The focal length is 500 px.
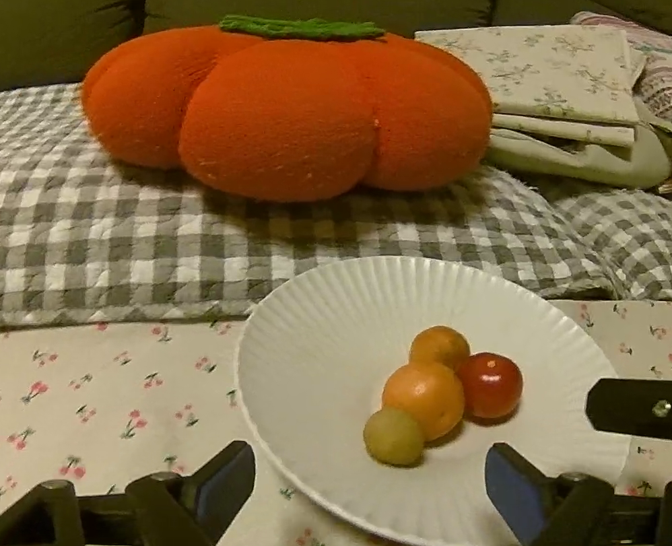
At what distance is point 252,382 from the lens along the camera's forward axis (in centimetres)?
23.2

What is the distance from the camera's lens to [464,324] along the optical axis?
12.42 inches

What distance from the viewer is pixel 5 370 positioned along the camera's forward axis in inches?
10.35

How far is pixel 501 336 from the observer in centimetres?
30.6

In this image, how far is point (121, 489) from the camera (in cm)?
20.7

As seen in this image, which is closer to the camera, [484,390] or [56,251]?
[484,390]

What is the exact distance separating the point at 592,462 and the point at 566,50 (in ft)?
1.82

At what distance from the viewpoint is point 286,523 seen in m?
0.20

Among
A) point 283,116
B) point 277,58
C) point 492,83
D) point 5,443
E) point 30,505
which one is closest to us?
point 30,505

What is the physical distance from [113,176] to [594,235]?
1.502ft

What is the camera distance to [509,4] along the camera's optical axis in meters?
0.77

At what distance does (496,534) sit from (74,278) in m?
0.28

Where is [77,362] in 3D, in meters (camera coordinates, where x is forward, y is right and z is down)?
(0.278, -0.160, 0.051)

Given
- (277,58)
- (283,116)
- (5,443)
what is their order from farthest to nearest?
(277,58)
(283,116)
(5,443)

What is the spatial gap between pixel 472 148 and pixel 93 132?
281 mm

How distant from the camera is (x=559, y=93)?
1.706ft

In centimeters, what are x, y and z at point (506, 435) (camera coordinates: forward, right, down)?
(25.3, 9.3, 8.8)

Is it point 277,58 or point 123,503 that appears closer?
point 123,503

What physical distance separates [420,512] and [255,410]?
0.09m

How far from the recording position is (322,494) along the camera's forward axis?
0.592ft

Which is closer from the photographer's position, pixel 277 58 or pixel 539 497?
pixel 539 497

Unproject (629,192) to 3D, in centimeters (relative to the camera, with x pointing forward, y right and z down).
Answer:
(51.5, 34.2, -10.5)

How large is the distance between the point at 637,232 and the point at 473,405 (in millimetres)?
323
